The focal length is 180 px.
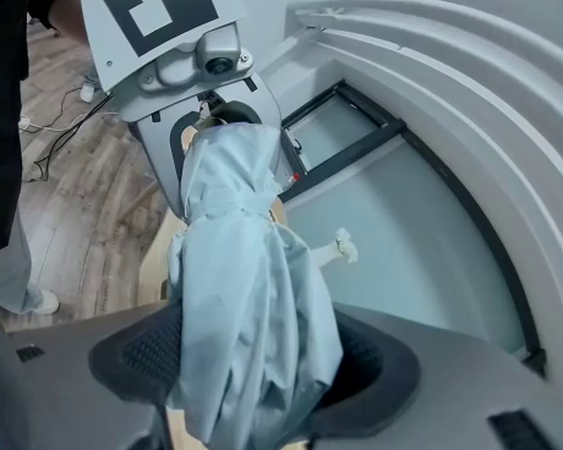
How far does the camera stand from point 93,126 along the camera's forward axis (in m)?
0.813

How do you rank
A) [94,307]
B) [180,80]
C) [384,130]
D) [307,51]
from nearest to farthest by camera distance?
[180,80] < [94,307] < [384,130] < [307,51]

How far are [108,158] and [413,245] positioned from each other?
2.069 metres

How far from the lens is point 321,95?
1727 millimetres

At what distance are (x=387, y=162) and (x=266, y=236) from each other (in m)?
1.490

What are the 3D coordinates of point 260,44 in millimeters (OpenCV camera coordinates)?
(-193, -2319, 1741)

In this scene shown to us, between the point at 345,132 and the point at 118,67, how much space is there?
1.789 metres

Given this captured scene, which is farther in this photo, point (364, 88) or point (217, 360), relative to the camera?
point (364, 88)

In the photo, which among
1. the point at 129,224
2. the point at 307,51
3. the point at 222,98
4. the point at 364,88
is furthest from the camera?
the point at 307,51

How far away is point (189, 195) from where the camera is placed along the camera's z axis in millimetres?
113

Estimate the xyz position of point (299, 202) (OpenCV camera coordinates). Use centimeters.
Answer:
(15.3, -19.1, 156.0)

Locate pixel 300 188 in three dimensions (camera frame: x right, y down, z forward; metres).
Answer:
(0.161, -0.298, 1.513)

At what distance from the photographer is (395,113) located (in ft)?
3.929

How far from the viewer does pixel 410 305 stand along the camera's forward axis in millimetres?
927

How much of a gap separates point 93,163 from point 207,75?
136.7 centimetres

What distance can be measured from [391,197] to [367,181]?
0.698ft

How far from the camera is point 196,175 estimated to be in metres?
0.114

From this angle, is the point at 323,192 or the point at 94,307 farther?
the point at 323,192

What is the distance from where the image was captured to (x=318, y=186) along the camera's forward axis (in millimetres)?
1496

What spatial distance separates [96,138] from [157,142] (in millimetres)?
1497

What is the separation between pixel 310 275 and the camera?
0.092m

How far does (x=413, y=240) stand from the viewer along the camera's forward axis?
1035mm

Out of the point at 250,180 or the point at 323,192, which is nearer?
the point at 250,180
